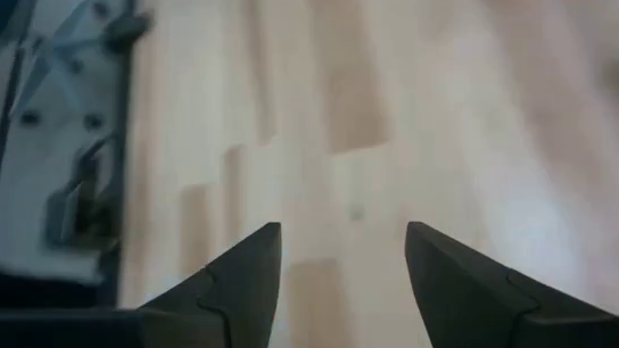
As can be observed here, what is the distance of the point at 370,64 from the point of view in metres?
0.294

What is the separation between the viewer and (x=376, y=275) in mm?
242

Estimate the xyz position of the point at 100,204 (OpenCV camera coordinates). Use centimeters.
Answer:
(-16.5, 2.4, 29.1)

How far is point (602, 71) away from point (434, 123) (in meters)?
0.111

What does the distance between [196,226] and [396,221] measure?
15.5cm

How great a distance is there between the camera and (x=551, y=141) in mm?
236

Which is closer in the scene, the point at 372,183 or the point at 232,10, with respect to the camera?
the point at 372,183

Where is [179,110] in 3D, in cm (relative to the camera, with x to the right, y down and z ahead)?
(-11.9, -5.8, 33.6)

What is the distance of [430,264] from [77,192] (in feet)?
0.903

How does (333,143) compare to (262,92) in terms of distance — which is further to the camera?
(262,92)

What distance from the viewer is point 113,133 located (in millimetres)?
352

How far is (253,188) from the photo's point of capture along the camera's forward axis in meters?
0.289

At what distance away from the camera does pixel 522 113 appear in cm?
24.7

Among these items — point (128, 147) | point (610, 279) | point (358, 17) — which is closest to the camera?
point (610, 279)

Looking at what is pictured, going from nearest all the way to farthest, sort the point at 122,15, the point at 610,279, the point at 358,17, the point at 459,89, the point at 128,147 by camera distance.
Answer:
the point at 610,279 → the point at 459,89 → the point at 358,17 → the point at 128,147 → the point at 122,15

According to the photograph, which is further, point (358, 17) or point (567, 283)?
point (358, 17)

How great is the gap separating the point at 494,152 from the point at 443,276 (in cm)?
19.2

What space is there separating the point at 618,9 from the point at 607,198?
136 mm

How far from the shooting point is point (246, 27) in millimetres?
345

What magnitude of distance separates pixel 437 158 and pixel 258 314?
0.675 ft

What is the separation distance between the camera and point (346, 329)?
0.237 m

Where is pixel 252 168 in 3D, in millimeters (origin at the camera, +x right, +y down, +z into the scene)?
(-46, -4, 295)

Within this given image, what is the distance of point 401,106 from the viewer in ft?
0.901
